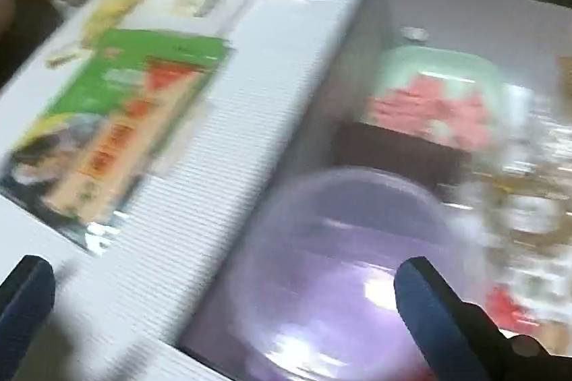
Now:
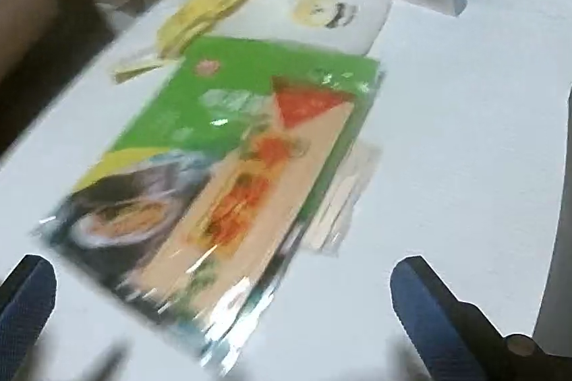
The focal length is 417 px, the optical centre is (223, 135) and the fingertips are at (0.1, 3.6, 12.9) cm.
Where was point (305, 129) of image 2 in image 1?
[163, 93]
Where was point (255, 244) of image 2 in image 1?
[119, 170]
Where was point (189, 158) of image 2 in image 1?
[90, 120]
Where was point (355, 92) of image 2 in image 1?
[202, 63]
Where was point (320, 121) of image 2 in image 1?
[173, 86]
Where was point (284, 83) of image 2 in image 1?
[155, 61]
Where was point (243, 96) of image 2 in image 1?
[129, 72]
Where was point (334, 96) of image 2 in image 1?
[186, 68]
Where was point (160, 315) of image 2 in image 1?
[60, 220]
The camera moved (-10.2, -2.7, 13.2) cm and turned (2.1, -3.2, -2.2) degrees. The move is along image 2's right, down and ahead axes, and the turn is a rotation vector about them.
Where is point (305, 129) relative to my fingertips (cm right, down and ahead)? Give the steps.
Match in image 1: (163, 93)
Lens distortion: small
With the camera's turn undone = (163, 93) rotated by (-2.1, 3.2, 2.2) degrees = (188, 107)
Disparity in x = 188 - 305 = -117 px
Pixels from centre = 188 - 223 = -35 px
Depth = (focal length × move right - pixels from centre × move ahead) / disparity = (417 × (-10.2) - (-35) × 13.2) / (-117) = (-4253.4 - (-462)) / (-117) = -3791.4 / (-117) = 32.4 cm
Right of the camera = (x - centre x) × depth / focal length = (305 - 223) × 32.4 / 417 = 6.4 cm
Down from the camera = (y - centre y) × depth / focal length = (129 - 135) × 32.4 / 417 = -0.5 cm
Offset = (right, down, depth) - fingertips = (6.4, -0.5, 32.4) - (0.1, 3.6, 12.9) = (6.3, -4.1, 19.5) cm
Is that point where the fingertips would close? no
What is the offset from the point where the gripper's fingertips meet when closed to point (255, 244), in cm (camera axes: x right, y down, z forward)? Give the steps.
Match in image 1: (119, 170)
Lens distortion: small
With the camera's turn undone = (119, 170) rotated by (-2.1, 3.2, 2.2) degrees = (142, 181)
Disparity in x = 142 - 255 = -113 px
Pixels from centre = 142 - 223 = -81 px
Depth = (focal length × move right - pixels from centre × move ahead) / disparity = (417 × (-10.2) - (-81) × 13.2) / (-113) = (-4253.4 - (-1069.2)) / (-113) = -3184.2 / (-113) = 28.2 cm
Right of the camera ≈ 2.3 cm
Down from the camera ≈ 7.5 cm
Offset = (right, down, depth) - fingertips = (2.3, 7.5, 28.2) - (0.1, 3.6, 12.9) = (2.2, 3.9, 15.3) cm
Is that point where the fingertips would close? no
